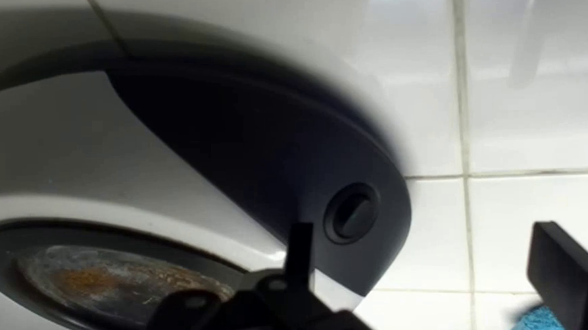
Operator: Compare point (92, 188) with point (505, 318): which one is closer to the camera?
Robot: point (92, 188)
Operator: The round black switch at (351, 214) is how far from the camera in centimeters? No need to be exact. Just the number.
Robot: 18
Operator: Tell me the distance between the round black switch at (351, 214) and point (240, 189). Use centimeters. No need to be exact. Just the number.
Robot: 4
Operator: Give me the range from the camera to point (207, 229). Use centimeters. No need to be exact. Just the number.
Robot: 15
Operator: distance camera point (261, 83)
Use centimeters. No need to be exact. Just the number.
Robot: 16
